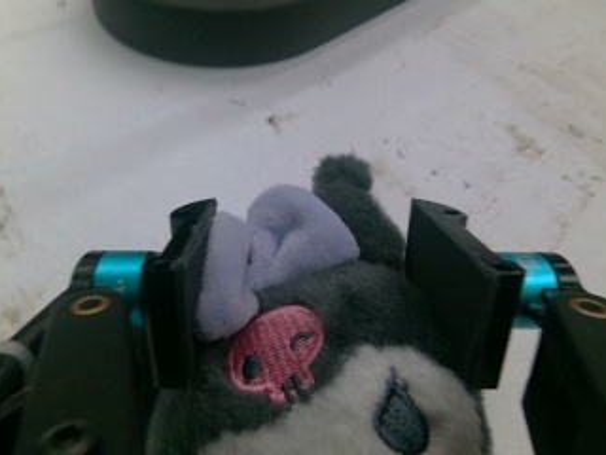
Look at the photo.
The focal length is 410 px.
(1) please estimate depth for the surface at (141,71)
In centimetres, please. Reply in plain English.
Solution: From where the picture was taken, the surface at (141,71) is about 19.9 cm away.
(2) How far is the surface at (550,249) from me, looking through this camera in centimetres? Reply in plain English.
Solution: The surface at (550,249) lies at roughly 16.2 cm from the camera.
(3) What is the depth value of the surface at (307,359) in centimetres? Reply in plain English.
Solution: The distance between the lens and the surface at (307,359) is 8.5 cm.
(4) Guess how far the surface at (105,308) is from the lens. In centimetres, please. Reply in plain English.
Solution: The camera's distance to the surface at (105,308) comes out to 6.6 cm.
(5) The surface at (320,48) is further than the surface at (389,372) by how much in centimetres? Reply in plain English.
Solution: In this image, the surface at (320,48) is behind the surface at (389,372) by roughly 14.3 cm.
